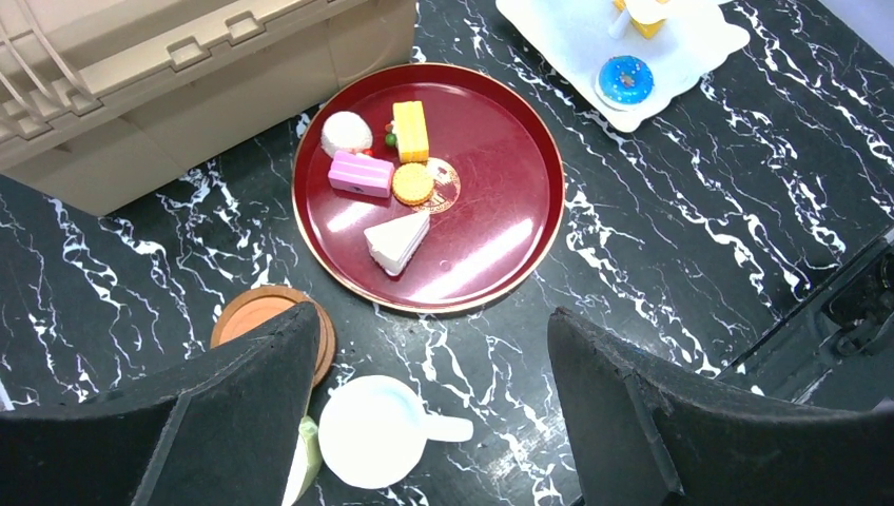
Are both of these false from the camera's view: 'the white mug is left of the gripper' and 'the gripper is right of the white mug'?
1: yes
2: no
2

As the wrist camera sees it, which direction, left or right, brings the gripper toward contact with the white mug?
1: left
2: right
1

